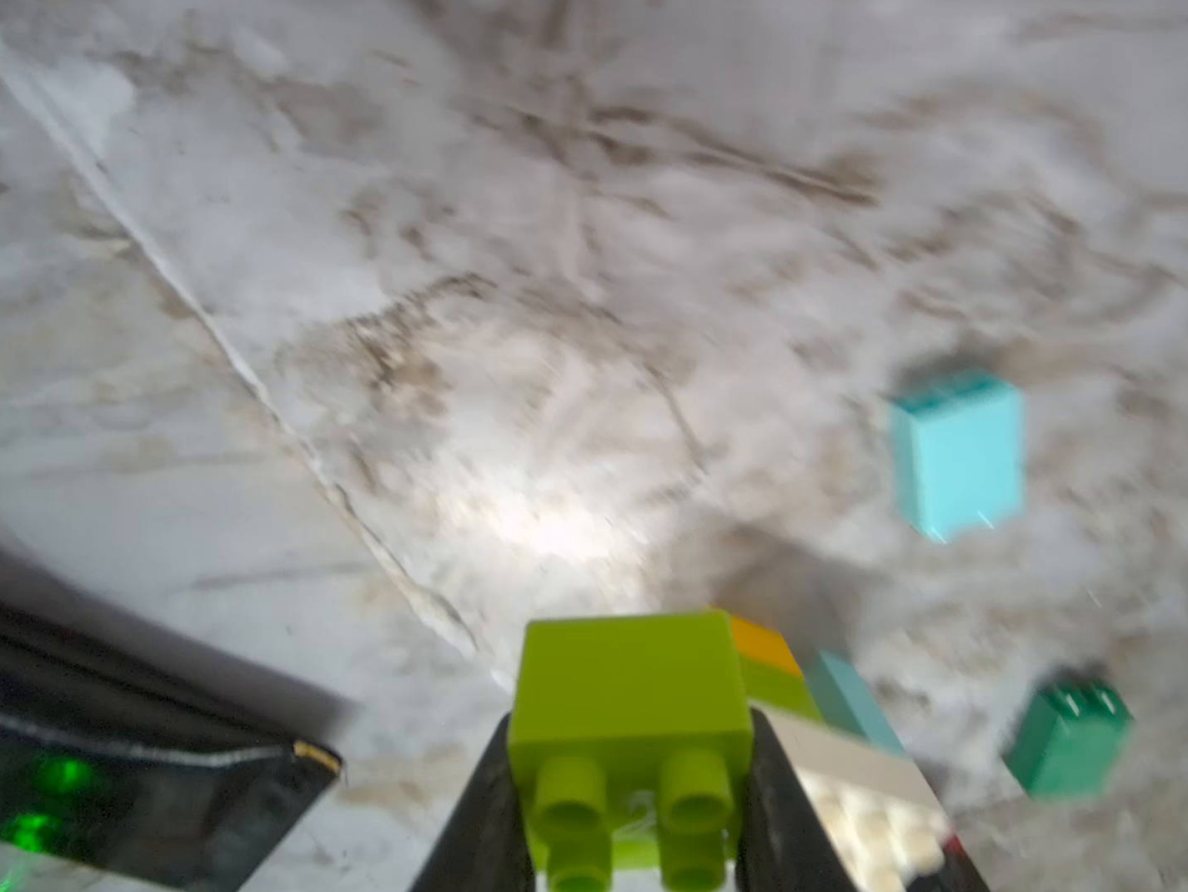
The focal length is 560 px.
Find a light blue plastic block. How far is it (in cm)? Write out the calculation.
Pixel: (959, 420)
Edges: (951, 375), (969, 527)
Span in pixels = sqrt((969 - 951)^2 + (527 - 375)^2) = 153 px
Physical span ≈ 4.6 cm
Depth = focal length * physical span / span in pixels = 560 * 4.6 / 153 = 16.8 cm
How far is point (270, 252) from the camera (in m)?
0.141
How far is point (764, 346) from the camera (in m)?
0.167
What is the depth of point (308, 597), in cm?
17.4
